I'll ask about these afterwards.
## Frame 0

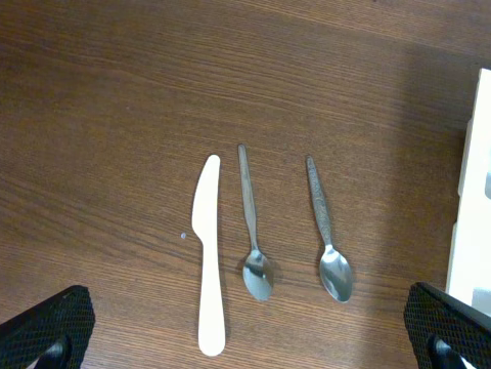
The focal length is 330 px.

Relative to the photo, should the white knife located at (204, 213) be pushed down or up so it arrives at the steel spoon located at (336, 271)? down
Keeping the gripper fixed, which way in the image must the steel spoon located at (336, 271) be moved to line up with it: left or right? left
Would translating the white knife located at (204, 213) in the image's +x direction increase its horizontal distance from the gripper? no
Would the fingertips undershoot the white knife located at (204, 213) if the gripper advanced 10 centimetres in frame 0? yes
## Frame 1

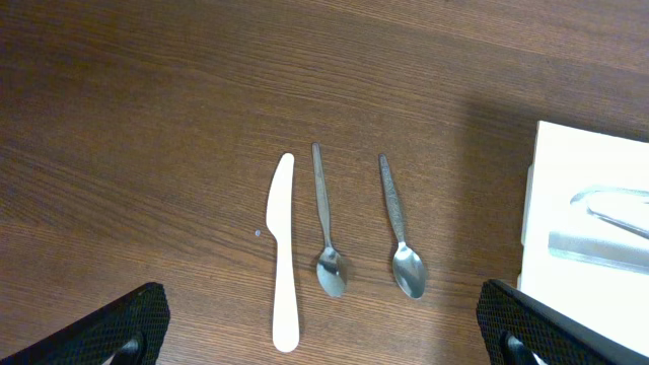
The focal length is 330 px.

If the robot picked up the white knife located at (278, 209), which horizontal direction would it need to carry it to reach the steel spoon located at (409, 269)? right
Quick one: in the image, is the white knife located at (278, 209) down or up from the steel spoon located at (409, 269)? up
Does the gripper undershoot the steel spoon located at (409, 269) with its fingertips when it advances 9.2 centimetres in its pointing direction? yes
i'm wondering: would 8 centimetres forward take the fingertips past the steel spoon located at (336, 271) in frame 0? no
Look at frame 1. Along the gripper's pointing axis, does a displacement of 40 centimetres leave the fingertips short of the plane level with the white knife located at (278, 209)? no
